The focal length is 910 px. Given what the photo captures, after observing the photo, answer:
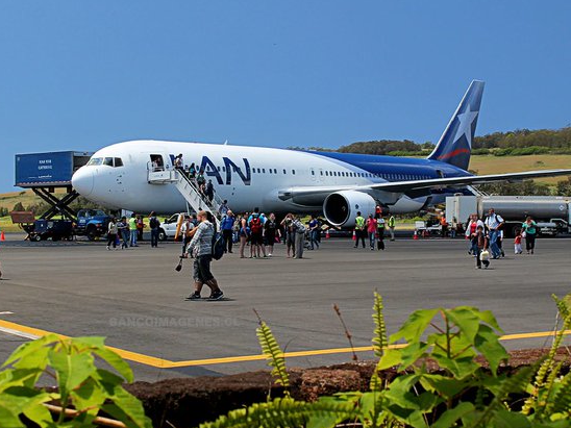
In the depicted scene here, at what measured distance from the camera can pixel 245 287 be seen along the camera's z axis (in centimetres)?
1813

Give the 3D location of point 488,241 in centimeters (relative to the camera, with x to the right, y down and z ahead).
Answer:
(630, 84, 2865)

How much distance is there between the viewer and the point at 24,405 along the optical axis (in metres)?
1.48

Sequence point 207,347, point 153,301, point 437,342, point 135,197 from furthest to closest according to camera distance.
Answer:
point 135,197
point 153,301
point 207,347
point 437,342

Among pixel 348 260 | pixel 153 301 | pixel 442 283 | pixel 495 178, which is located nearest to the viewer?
pixel 153 301

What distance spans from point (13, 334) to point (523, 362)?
8.23 meters

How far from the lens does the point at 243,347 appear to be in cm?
1000

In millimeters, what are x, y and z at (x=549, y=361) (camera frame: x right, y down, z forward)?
(648, 363, 2265)

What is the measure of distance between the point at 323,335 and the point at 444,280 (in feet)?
30.5

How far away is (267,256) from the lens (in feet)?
105

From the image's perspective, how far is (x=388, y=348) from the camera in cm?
212

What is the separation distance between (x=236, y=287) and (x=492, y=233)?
13.4 metres

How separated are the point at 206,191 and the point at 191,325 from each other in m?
28.9

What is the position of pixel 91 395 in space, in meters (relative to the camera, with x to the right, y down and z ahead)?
(-0.35, 0.32, 1.62)

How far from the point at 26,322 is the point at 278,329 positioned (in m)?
3.35

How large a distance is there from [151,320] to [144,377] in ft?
14.8

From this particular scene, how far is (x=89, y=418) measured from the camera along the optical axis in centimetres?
164

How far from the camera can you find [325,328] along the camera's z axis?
11.7 meters

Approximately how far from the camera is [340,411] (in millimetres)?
1669

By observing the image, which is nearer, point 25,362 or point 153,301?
point 25,362

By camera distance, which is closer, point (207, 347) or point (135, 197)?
point (207, 347)

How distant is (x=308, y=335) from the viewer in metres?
10.9

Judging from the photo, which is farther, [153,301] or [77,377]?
[153,301]
